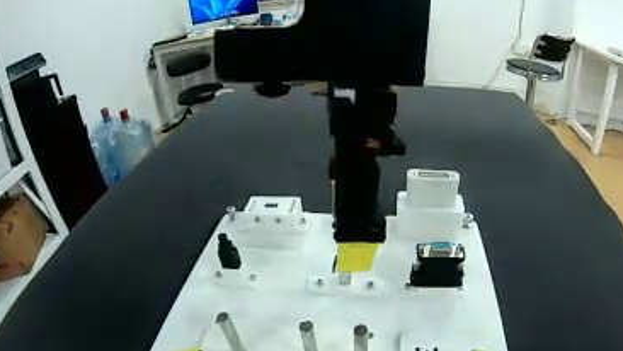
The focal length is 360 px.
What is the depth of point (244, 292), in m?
0.28
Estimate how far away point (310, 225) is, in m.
0.34
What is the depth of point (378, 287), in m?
0.27
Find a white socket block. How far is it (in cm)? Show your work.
Location: (433, 189)
Edge pixels: (407, 188), (458, 188)
Size in pixels = 458 - 407 = 51 px
Physical size ≈ 4.4 cm
Distance from the camera = focal length · physical size / size in pixels = 360 · 4.4 / 51 = 31.1 cm
